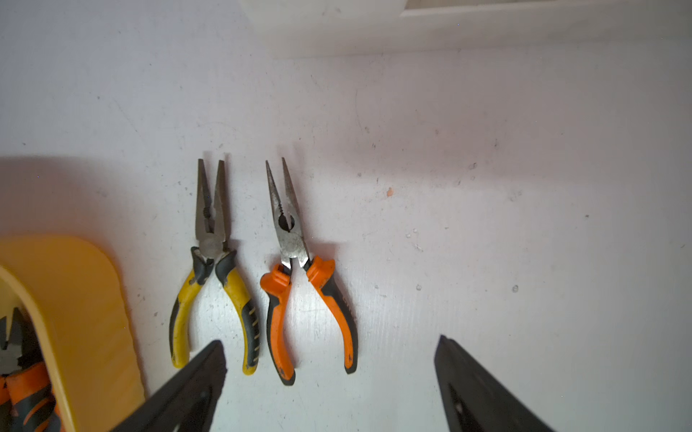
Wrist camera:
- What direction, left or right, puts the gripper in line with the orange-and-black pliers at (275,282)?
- Left.
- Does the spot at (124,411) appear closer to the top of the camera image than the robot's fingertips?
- No.
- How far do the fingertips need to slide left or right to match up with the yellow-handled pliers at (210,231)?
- 9.8 centimetres to the left.
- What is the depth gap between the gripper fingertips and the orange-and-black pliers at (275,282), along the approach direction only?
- Approx. 7.7 centimetres.
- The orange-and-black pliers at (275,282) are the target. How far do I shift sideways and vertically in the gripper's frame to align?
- 4.7 centimetres to the left, 3.4 centimetres down.
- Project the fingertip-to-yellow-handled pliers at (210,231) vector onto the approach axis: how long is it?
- Approx. 9.7 centimetres.
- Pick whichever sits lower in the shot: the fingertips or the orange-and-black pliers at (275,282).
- The fingertips.
